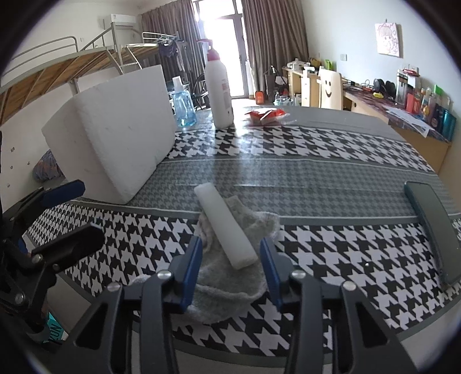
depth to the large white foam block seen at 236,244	13.5 cm
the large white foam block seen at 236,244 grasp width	2.0 cm
